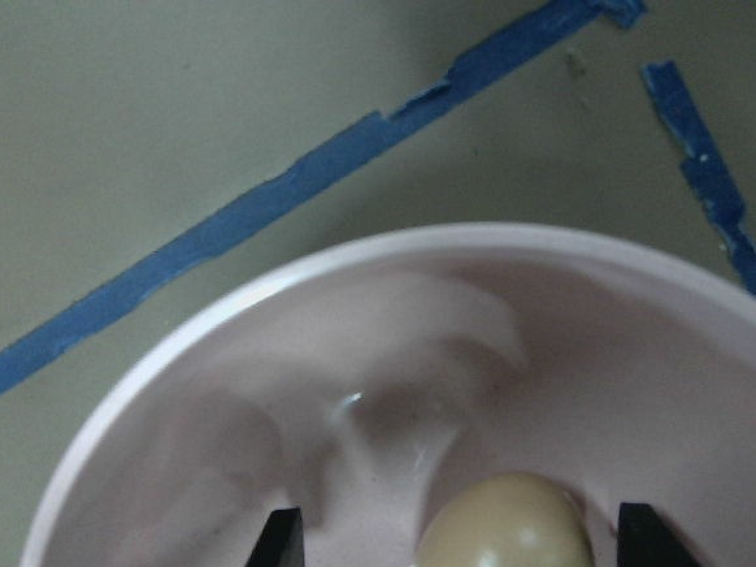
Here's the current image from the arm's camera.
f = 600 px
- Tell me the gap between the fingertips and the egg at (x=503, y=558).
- About 17 mm.
